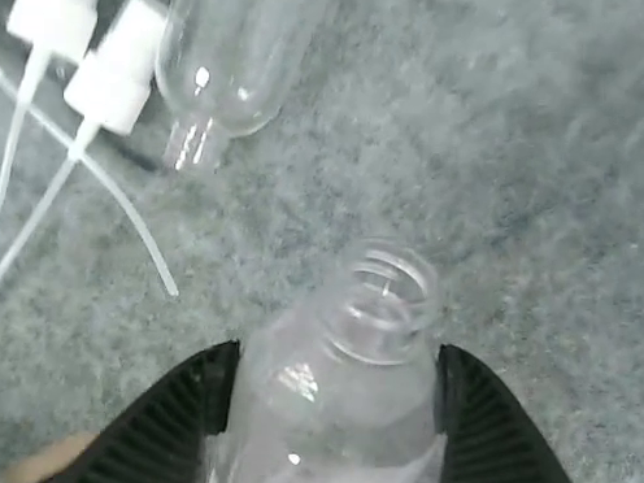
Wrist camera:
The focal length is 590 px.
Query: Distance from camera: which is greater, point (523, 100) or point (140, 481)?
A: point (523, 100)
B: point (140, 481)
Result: A
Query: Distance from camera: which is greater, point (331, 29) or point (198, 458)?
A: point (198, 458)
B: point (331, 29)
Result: B
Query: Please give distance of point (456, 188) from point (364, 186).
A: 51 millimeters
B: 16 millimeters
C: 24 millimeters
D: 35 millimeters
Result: D
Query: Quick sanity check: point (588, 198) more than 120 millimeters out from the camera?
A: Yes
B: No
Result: A
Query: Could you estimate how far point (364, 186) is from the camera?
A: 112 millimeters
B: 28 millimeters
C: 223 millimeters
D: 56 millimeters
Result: C
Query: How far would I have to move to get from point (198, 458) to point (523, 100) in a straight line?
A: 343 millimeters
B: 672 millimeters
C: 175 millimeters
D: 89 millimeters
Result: C
